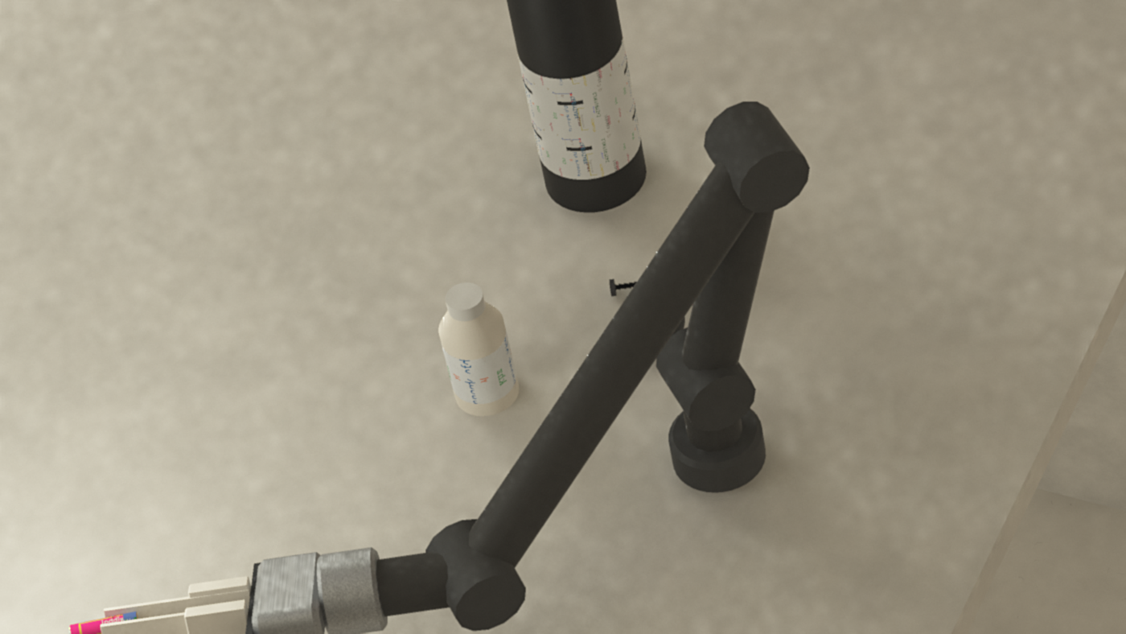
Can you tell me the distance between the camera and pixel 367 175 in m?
2.930

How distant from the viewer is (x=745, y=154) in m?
2.413

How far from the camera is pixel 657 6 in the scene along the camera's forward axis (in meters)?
3.027

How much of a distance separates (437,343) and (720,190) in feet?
1.404

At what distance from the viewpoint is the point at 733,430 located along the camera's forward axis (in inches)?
102.36

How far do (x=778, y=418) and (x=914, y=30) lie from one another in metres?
0.460

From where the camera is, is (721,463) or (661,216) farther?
(661,216)

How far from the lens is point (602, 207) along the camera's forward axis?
2853mm

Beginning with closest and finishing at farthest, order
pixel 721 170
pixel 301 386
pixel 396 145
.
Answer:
pixel 721 170, pixel 301 386, pixel 396 145

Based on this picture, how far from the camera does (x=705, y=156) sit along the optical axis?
2.885m

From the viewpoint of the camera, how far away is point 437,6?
3071 millimetres

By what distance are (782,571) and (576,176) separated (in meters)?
0.439

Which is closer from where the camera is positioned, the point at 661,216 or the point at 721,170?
the point at 721,170

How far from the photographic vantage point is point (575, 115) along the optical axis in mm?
2776

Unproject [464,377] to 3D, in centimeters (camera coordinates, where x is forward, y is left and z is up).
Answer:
(268.5, 7.9, -4.8)

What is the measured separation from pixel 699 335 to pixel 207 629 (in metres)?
0.427

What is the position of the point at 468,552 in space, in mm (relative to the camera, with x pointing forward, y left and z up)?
(2456, 69, -172)
